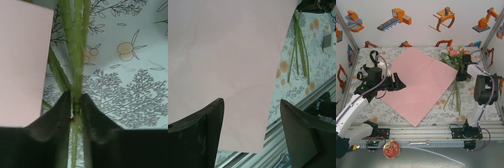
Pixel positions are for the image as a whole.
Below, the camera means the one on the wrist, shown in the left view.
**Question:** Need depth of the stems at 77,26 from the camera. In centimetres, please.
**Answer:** ~13.1 cm

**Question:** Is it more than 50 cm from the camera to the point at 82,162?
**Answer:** no

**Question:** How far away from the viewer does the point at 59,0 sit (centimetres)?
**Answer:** ~12.4 cm

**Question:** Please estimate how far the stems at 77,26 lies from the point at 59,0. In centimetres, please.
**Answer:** ~2.0 cm

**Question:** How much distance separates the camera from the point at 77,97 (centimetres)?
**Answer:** ~16.0 cm

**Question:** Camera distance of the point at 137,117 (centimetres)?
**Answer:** ~17.6 cm

